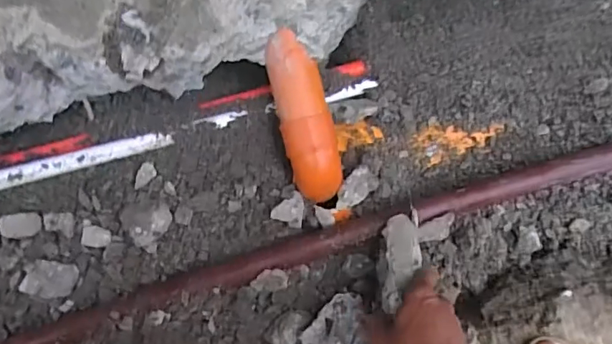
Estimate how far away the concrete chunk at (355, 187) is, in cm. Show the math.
Opposite edges: (337, 208), (374, 172)
Actual size: about 6.3 cm
Size in pixels = sqrt((374 - 337)^2 + (208 - 172)^2) = 52 px
Focal length: about 510 px
Depth = focal length * actual size / size in pixels = 510 * 6.3 / 52 = 61.8 cm
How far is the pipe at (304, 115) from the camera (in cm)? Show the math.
Opposite edges: (283, 27), (326, 201)
Actual size: about 20.8 cm
Size in pixels = sqrt((326 - 283)^2 + (201 - 27)^2) = 179 px
Depth = focal length * actual size / size in pixels = 510 * 20.8 / 179 = 59.3 cm
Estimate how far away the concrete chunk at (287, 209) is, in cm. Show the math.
Opposite edges: (294, 190), (294, 228)
Actual size: about 4.5 cm
Size in pixels = 228 - 190 = 38 px
Depth = focal length * actual size / size in pixels = 510 * 4.5 / 38 = 60.4 cm
